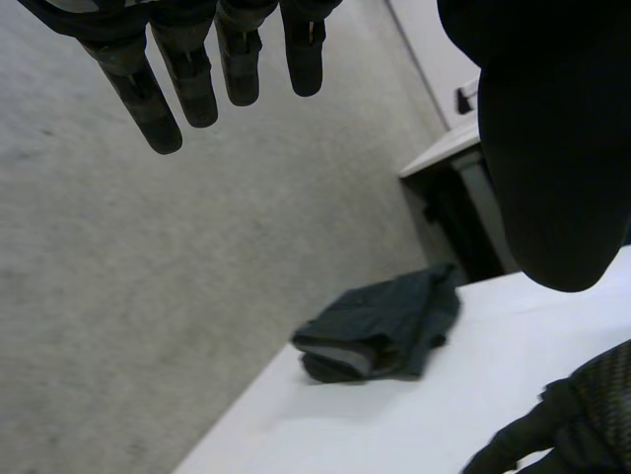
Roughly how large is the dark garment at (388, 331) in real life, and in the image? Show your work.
Actual span ≈ 25.3 cm
Edge pixels: (303, 355), (457, 312)
Span in the image = √((457 - 303)² + (355 - 312)²) = 160 px
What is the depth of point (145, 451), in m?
0.615
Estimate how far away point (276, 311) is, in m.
0.923
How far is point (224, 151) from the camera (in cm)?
95.5
